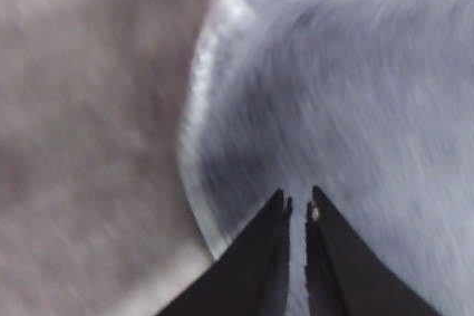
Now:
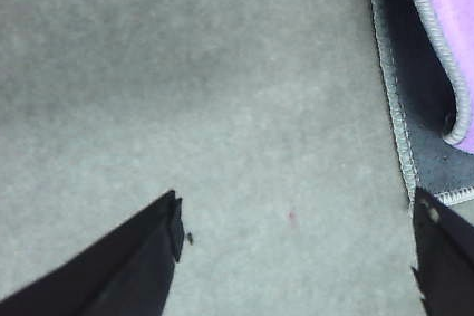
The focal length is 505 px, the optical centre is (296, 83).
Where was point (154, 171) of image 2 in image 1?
out of view
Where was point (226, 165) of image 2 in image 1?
out of view
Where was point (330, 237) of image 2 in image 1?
out of view
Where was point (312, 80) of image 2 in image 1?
out of view
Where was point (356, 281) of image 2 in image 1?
out of view
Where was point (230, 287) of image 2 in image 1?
out of view
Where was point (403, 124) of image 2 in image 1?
out of view
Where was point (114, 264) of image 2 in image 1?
on the gripper
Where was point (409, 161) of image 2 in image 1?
out of view
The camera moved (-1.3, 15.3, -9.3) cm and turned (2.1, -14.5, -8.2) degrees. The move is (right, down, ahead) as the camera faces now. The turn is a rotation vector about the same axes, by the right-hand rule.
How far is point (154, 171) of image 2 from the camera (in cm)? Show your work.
In image 1: out of view, so can't triangulate
Depth by eye ≈ 20.1 cm
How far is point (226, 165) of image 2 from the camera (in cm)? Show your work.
In image 1: out of view, so can't triangulate
Depth by eye ≈ 21.2 cm
